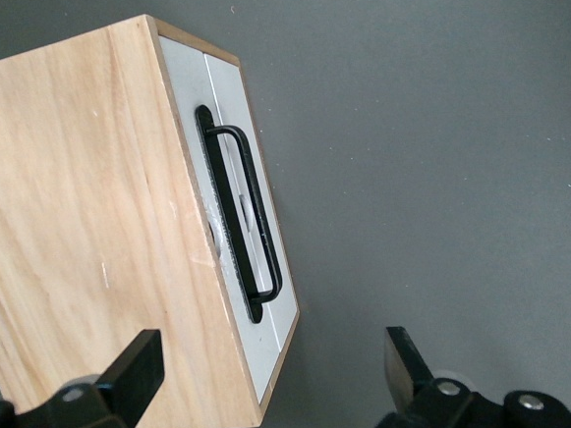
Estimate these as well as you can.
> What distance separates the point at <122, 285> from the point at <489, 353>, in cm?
46cm
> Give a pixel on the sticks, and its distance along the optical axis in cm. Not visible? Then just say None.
None
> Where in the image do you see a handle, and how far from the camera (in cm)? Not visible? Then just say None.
<259, 214>, 35cm
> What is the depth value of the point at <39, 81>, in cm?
30cm
